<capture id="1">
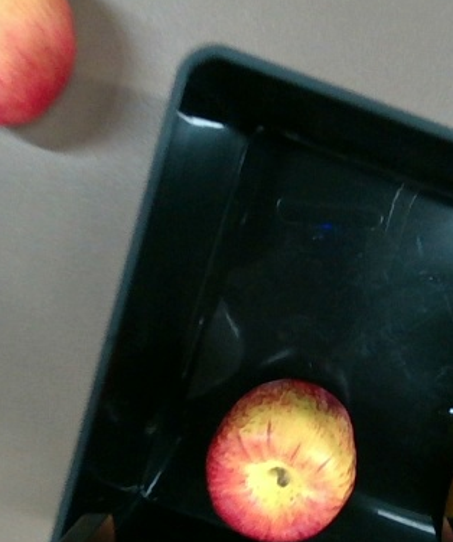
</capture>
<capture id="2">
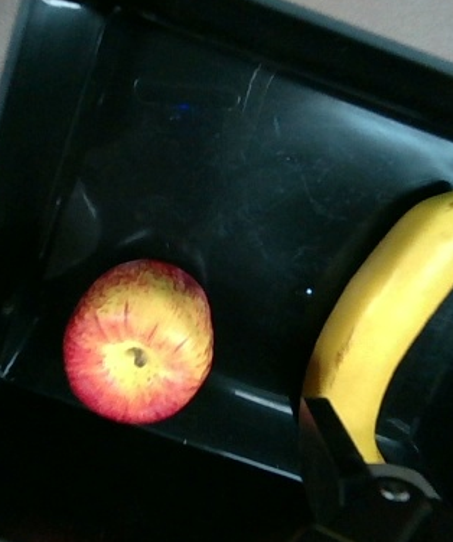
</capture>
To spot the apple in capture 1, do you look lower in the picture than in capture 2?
yes
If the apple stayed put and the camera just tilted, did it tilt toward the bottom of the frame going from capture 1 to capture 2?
yes
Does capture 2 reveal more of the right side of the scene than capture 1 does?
yes
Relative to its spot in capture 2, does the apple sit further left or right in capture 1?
right
